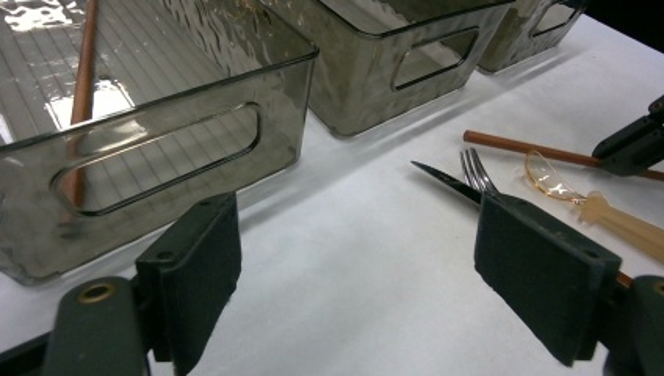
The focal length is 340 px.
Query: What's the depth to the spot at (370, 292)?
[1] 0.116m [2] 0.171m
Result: 2
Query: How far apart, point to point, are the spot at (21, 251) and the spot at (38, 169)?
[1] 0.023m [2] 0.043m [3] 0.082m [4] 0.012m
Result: 2
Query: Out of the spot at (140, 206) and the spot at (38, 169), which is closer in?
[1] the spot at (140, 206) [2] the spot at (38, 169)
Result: 2
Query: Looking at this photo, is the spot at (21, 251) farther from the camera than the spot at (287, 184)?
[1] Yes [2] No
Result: 2
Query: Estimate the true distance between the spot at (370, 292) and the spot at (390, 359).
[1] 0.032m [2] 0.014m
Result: 1
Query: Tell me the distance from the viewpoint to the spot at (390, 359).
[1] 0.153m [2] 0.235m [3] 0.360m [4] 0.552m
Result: 1
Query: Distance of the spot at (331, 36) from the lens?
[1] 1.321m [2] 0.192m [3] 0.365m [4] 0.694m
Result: 2
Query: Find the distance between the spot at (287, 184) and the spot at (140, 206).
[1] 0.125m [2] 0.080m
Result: 2
